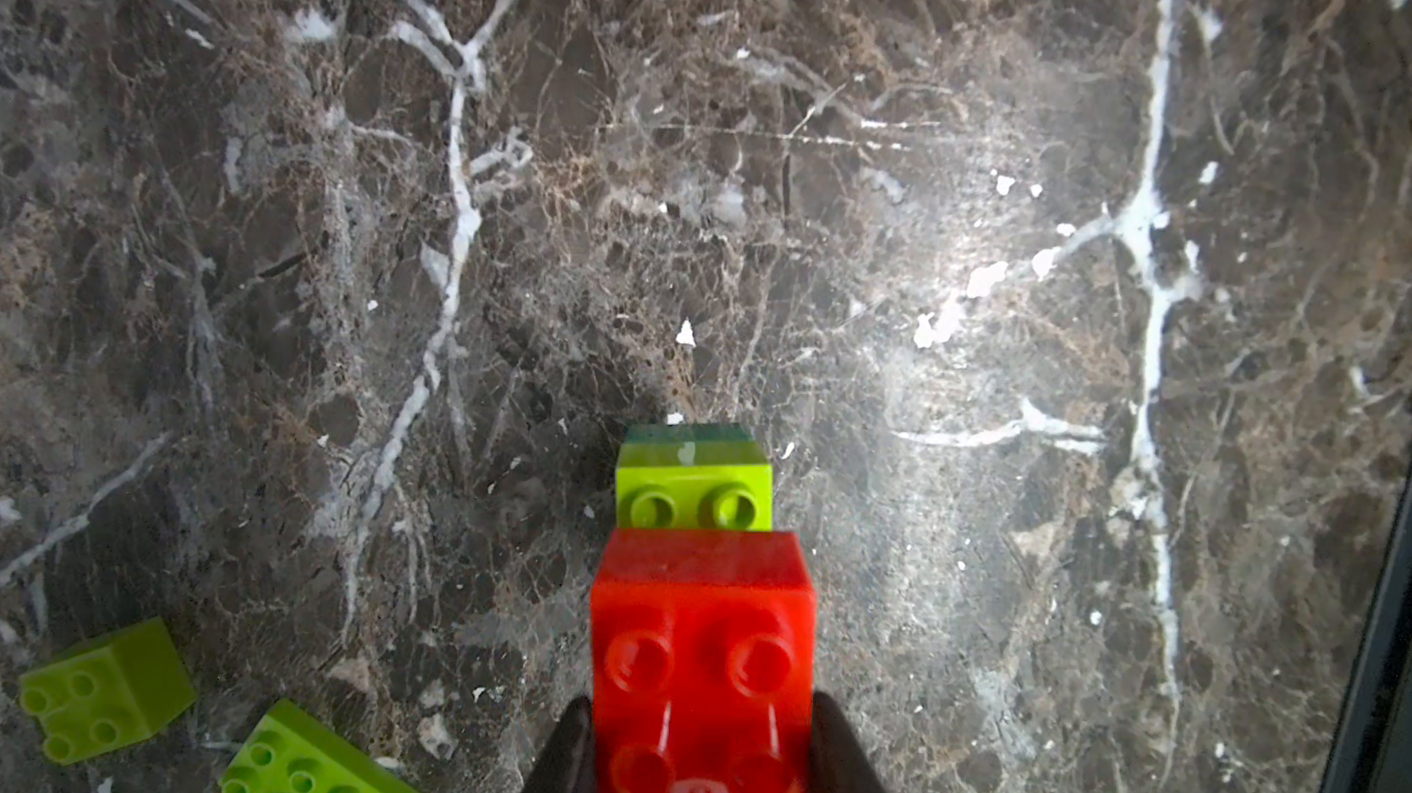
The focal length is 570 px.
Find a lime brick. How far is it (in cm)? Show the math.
Location: (101, 699)
Edge pixels: (86, 642), (124, 745)
Span in the image = √((124 - 86)² + (745 - 642)²) = 110 px
Real span ≈ 3.4 cm
Distance = focal length × real span / span in the image = 570 × 3.4 / 110 = 17.6 cm
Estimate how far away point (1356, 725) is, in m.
0.211
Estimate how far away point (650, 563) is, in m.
0.086
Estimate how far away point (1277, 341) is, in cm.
19.2
